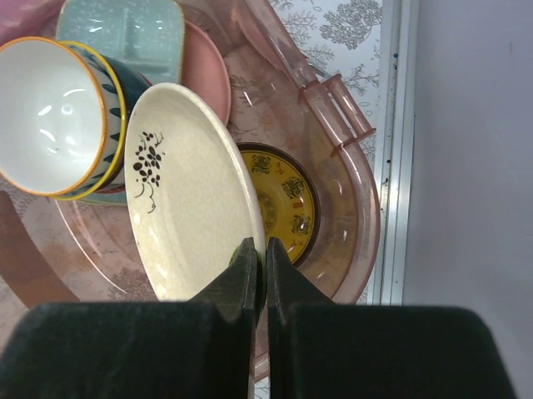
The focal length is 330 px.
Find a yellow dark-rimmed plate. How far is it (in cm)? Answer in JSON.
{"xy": [287, 195], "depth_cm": 35.1}
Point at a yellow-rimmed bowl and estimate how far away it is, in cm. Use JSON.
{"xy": [60, 114], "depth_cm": 24.4}
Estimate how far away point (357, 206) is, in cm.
19.6
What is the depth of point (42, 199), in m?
0.396
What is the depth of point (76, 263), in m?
0.388
